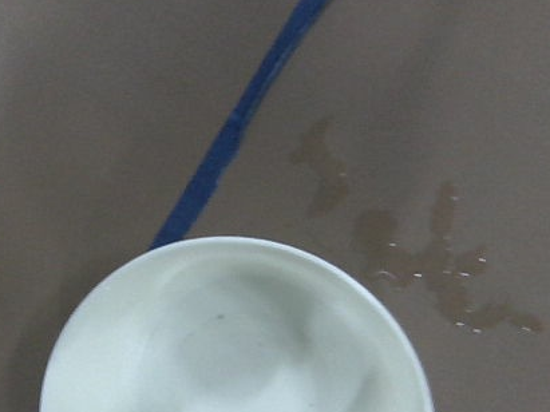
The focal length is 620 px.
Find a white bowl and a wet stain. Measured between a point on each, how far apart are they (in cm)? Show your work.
White bowl: at (225, 353), depth ~ 24.5 cm
Wet stain: at (312, 153), depth ~ 23.3 cm
Offset in the image plane ~ 8.3 cm
Depth offset = 24.5 - 23.3 = 1.2 cm
Straight-line distance = sqrt(offset in the image plane**2 + depth offset**2) = sqrt(8.3**2 + 1.2**2) = 8.4 cm
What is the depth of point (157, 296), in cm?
23.9
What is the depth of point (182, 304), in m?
0.24
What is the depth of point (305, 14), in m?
0.23
